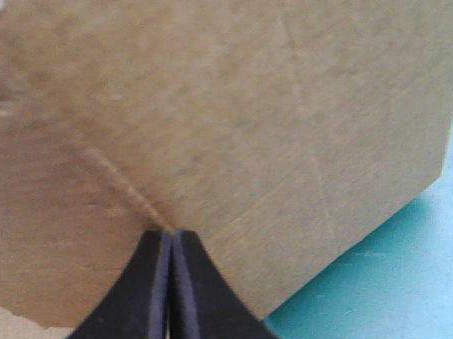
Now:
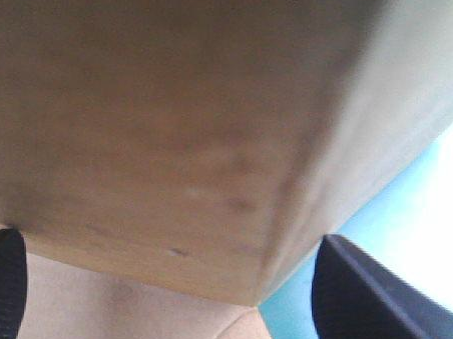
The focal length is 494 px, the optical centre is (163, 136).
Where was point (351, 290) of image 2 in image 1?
on the gripper
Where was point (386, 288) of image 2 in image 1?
on the gripper
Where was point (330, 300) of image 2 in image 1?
on the gripper
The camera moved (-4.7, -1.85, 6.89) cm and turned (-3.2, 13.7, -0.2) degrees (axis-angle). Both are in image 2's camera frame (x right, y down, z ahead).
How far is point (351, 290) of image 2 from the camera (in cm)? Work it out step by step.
Same point in image 1: it moves with the camera, so can't triangulate
Estimated depth ≈ 10.0 cm
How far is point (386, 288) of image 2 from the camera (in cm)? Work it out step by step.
Same point in image 1: it moves with the camera, so can't triangulate
Estimated depth ≈ 9.2 cm
